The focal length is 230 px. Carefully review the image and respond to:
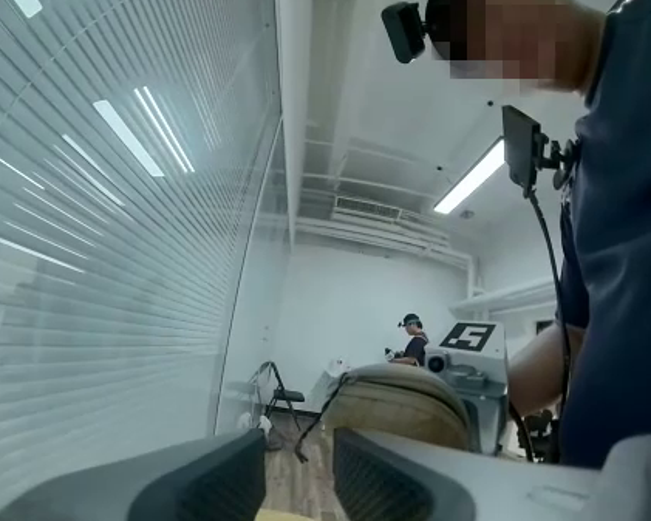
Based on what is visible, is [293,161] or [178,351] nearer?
[178,351]

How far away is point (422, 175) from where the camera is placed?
2.89 meters

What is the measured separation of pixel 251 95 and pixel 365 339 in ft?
9.95

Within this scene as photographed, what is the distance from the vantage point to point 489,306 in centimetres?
294.5

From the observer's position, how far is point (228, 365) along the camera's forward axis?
0.93 m

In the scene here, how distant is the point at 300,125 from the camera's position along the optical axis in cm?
213.0

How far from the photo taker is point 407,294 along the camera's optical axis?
342.6 cm

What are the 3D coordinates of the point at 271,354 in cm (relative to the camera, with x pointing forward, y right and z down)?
(259.8, -64.3, 113.2)

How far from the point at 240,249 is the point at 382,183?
2.64m

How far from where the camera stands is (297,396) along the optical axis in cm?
245.4

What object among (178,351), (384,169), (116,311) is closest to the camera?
(116,311)

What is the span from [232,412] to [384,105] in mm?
2847

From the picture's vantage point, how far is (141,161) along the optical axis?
1.108ft

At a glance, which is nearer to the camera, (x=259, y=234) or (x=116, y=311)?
(x=116, y=311)

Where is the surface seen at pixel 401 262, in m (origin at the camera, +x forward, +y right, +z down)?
(3.572, 1.152, 0.004)

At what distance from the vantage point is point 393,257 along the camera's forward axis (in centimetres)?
357.9

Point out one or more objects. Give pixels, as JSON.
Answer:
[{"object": "thin dark strap", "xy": [305, 433]}, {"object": "case", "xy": [401, 405]}]

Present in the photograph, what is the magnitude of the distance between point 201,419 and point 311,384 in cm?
246.1
